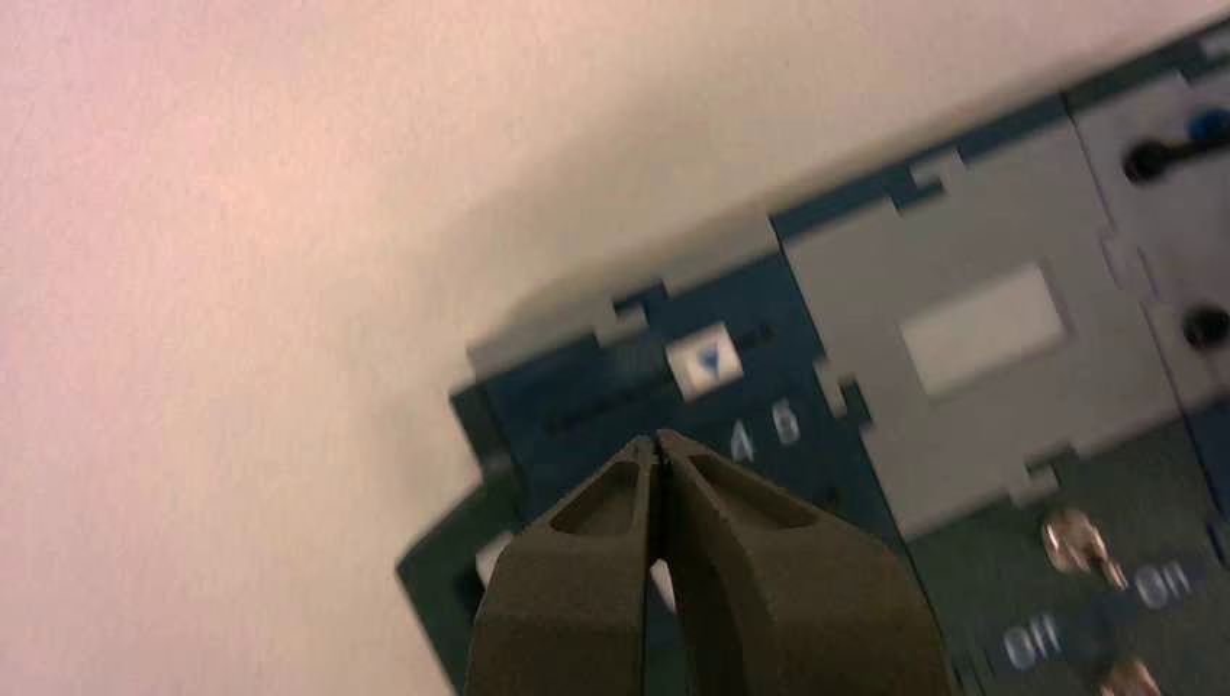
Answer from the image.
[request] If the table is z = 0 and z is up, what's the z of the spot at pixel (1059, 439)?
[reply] It's 8.6 centimetres up.
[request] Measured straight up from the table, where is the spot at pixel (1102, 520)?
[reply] It's 8.6 centimetres up.
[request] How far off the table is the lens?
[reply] It's 27.4 centimetres up.
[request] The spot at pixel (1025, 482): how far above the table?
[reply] Its height is 8.6 centimetres.
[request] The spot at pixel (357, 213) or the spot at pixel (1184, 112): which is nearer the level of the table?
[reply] It's the spot at pixel (357, 213).
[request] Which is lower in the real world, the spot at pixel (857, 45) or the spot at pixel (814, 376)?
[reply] It's the spot at pixel (857, 45).
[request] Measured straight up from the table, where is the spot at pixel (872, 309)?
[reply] It's 8.6 centimetres up.
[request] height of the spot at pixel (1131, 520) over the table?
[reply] Its height is 8.6 centimetres.
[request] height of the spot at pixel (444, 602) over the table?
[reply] Its height is 8.7 centimetres.
